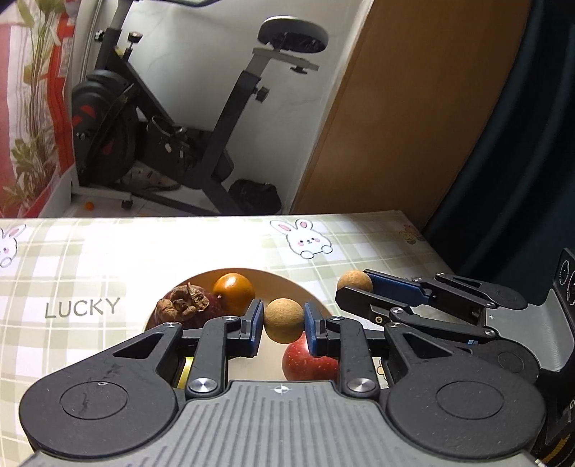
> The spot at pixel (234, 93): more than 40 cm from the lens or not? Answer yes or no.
yes
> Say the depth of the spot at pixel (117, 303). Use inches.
around 9.4 in
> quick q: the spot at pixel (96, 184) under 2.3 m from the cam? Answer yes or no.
yes
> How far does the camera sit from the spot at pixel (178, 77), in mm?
around 951 mm
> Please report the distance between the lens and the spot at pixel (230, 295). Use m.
around 0.243 m
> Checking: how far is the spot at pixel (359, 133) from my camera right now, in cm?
around 47.8 cm
